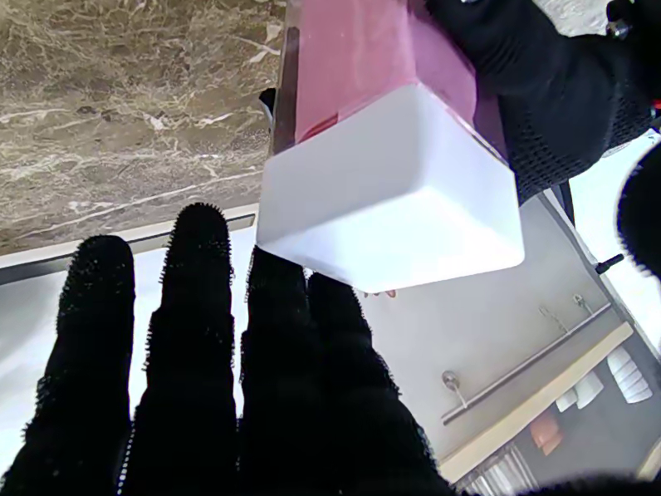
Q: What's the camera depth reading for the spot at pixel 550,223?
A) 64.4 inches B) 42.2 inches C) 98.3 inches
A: B) 42.2 inches
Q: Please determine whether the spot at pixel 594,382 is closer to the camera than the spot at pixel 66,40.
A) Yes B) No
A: B) No
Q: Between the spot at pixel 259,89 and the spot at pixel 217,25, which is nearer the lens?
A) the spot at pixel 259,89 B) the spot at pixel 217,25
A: B) the spot at pixel 217,25
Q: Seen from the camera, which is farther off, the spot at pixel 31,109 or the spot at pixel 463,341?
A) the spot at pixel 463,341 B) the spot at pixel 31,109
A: A) the spot at pixel 463,341
